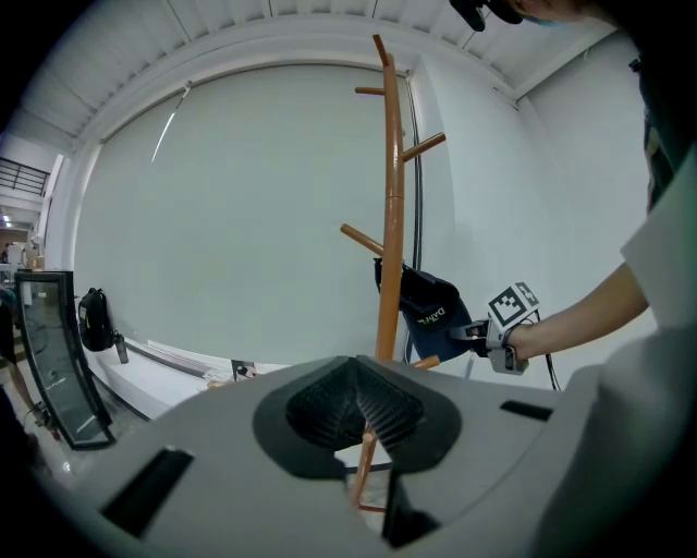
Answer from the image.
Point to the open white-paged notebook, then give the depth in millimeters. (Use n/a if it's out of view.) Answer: n/a
